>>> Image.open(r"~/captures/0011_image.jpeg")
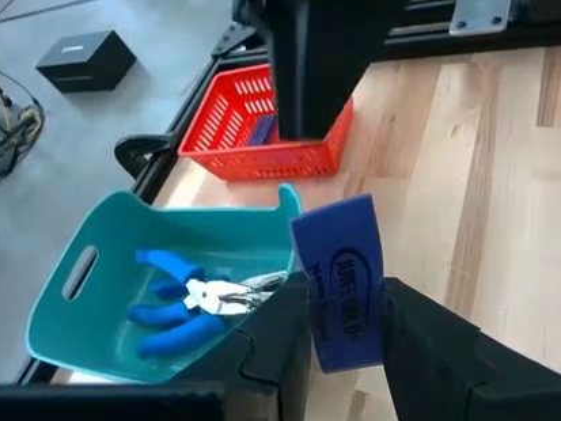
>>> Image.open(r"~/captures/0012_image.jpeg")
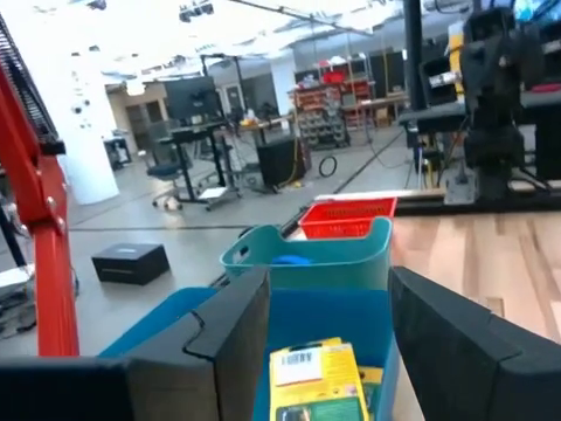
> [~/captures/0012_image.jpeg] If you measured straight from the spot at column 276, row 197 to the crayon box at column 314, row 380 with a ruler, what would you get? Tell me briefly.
Approximately 374.0 cm.
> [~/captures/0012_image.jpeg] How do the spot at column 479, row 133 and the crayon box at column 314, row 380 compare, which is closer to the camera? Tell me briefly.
Closer: the crayon box at column 314, row 380
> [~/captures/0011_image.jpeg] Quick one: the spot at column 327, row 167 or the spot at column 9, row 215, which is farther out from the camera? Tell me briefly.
It's the spot at column 9, row 215.
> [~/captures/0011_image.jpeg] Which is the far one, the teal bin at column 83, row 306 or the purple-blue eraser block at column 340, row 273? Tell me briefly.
The teal bin is the more distant one.
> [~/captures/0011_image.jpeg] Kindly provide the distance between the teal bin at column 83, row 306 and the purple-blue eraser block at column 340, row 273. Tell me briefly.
Roughly 31.5 cm in a straight line.
